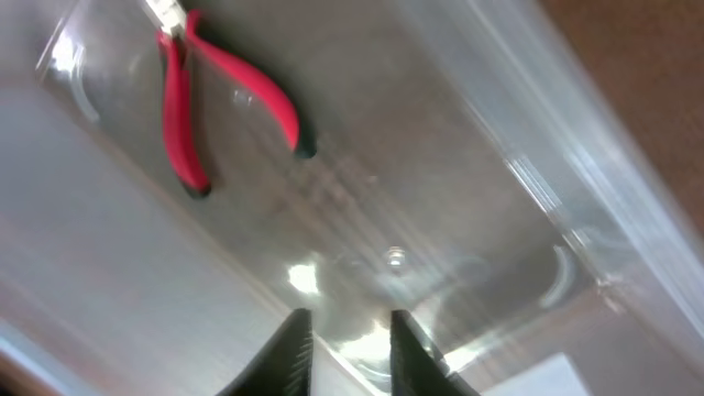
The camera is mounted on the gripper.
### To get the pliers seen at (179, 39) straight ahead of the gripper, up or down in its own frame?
up

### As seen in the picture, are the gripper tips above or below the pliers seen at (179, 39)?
below

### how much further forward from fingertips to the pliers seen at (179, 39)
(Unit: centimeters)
12.0

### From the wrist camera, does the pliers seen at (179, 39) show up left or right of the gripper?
left

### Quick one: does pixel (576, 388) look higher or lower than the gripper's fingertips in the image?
lower

